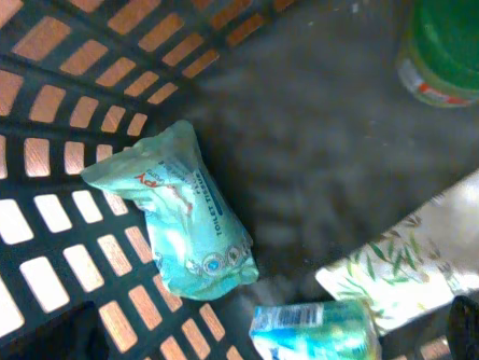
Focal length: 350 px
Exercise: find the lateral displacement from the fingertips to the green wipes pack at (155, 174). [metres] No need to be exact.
left: 0.07 m
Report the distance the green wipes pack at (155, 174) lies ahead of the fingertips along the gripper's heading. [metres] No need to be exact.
about 0.13 m
